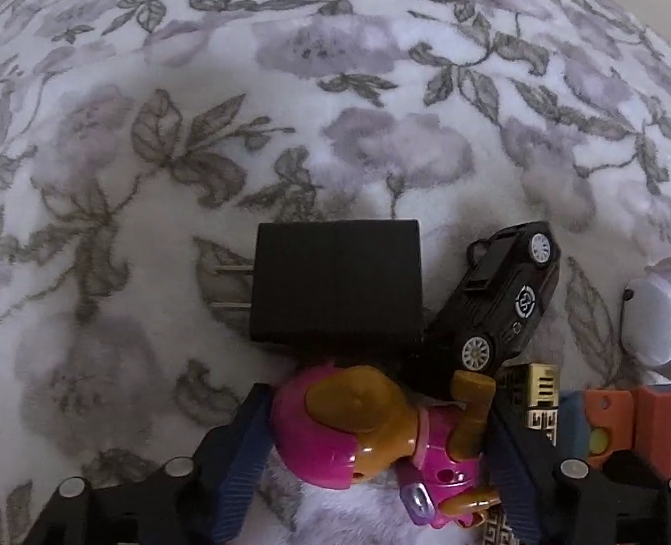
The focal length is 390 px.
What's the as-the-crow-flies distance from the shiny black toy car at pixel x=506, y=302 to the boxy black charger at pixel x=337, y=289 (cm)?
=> 5.2 cm
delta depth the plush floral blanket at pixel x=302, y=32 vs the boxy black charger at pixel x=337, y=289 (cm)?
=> 5.9 cm
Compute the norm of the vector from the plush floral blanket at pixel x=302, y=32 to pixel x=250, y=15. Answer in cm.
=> 4.6 cm
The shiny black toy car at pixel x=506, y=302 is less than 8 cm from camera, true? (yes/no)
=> no
